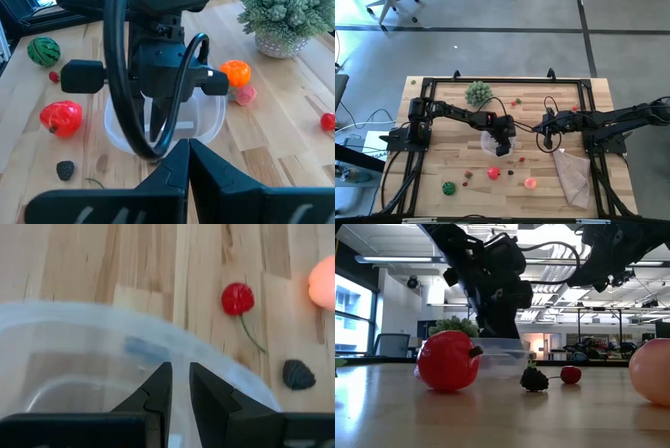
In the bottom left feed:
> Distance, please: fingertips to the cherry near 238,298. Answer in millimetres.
Approximately 85 millimeters.
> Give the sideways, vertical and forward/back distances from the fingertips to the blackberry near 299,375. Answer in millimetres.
It's 101 millimeters right, 31 millimeters down and 49 millimeters forward.
